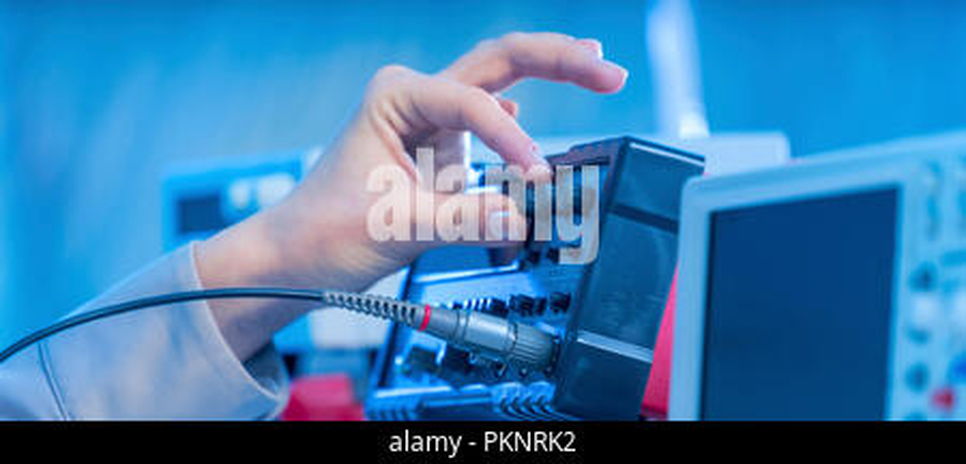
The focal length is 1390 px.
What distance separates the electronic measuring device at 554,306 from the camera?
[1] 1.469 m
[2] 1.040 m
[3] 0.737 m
3

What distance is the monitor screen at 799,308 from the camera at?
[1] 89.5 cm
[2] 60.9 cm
2

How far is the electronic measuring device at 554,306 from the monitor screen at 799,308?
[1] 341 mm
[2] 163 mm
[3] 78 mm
2

